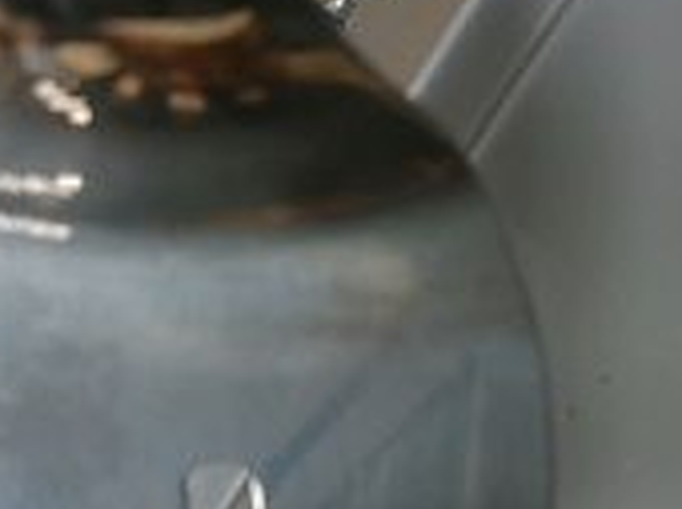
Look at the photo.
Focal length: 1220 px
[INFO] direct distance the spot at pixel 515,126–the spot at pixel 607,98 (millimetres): 11
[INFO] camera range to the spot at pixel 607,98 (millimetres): 137
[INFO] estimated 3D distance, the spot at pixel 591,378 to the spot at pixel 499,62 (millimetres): 40
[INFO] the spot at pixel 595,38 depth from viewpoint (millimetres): 135
